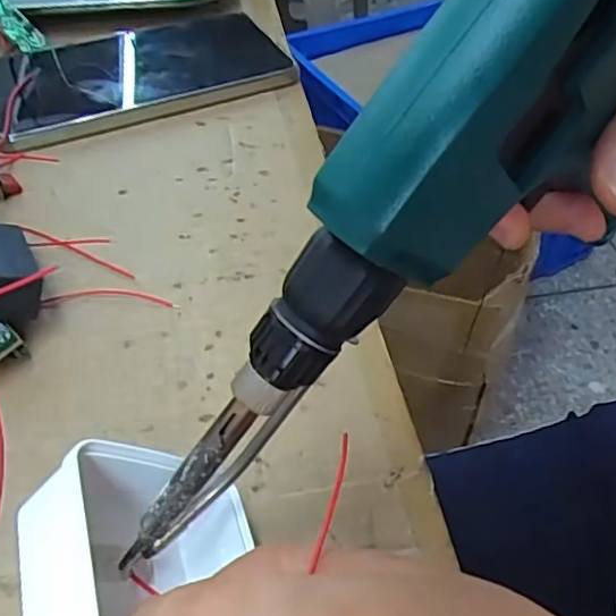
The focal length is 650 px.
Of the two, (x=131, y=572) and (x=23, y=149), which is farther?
(x=23, y=149)

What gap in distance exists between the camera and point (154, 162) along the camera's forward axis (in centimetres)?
32.6

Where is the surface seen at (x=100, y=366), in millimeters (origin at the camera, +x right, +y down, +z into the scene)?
(-75, 21, 243)

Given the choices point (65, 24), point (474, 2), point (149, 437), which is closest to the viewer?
point (474, 2)

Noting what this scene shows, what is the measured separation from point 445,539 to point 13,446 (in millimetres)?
141

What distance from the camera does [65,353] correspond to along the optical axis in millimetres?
247

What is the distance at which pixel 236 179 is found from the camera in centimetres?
31.4

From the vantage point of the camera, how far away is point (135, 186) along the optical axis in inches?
12.34

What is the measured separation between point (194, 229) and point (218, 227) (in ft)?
0.03

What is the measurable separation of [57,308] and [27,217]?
58 mm

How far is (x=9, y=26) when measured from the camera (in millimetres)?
381

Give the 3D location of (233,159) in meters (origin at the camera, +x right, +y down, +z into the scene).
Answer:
(-0.037, -0.074, 0.327)

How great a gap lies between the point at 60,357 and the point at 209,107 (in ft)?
0.57

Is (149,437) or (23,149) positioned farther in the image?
(23,149)

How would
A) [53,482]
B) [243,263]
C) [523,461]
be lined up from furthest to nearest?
[523,461], [243,263], [53,482]

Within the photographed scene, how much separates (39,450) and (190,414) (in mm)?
48

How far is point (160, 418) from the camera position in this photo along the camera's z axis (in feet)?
0.74

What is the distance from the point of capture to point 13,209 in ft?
0.98

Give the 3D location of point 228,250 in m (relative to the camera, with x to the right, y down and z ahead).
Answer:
(-0.034, -0.025, 0.283)

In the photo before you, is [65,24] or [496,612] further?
[65,24]

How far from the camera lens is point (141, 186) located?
1.030 ft

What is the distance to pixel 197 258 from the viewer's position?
279mm

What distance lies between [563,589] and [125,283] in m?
0.29
